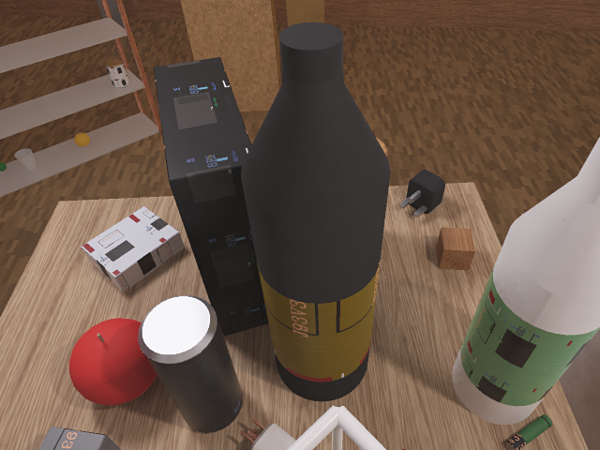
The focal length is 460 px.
Operator: How far back from the lens is the bottle seen at (x=317, y=217), in millimetres? Leave out the unit.
Robot: 239
Operator: How far off is the can seen at (x=192, y=361) from whoever took this picture, in millimetres? Leave out the unit.
Robot: 305
Operator: The spot at (x=530, y=283) or the spot at (x=283, y=382), which one's closer?
Robot: spot at (x=530, y=283)
Operator: Which sits in front relative to the camera, the spot at (x=173, y=238) or the battery seen at (x=529, y=433)?
Robot: battery seen at (x=529, y=433)
